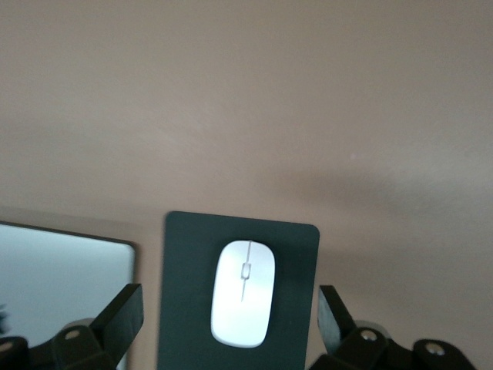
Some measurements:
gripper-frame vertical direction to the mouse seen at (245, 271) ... down
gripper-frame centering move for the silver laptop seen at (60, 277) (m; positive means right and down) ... (-0.192, 0.046)
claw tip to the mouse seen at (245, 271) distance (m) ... 0.133
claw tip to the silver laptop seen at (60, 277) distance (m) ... 0.247
